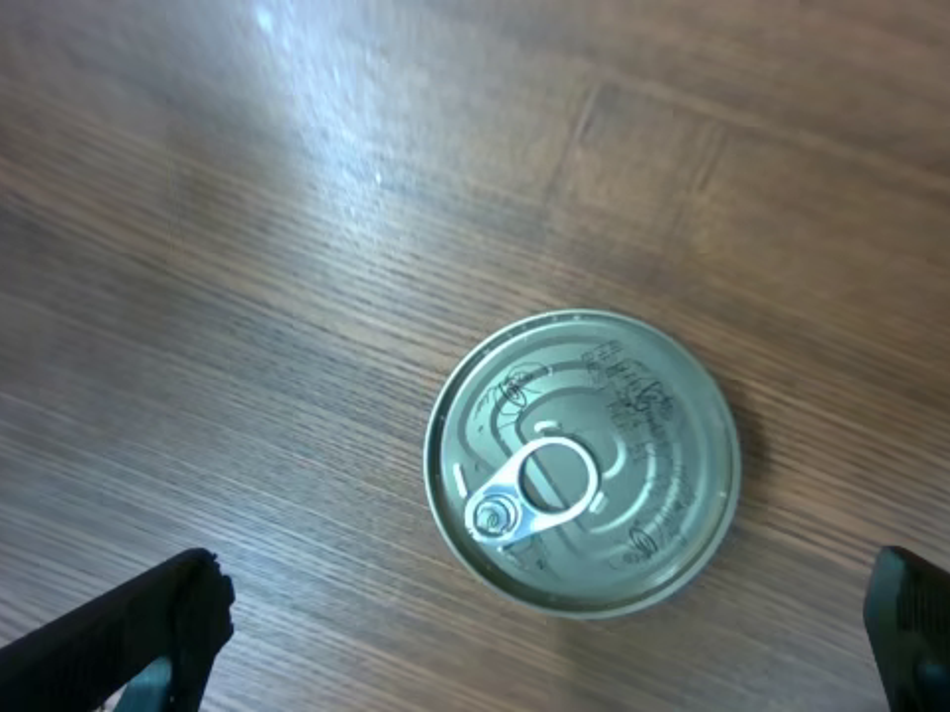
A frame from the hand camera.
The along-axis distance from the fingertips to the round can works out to 2.4 in.
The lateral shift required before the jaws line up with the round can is 0.4 in to the right.
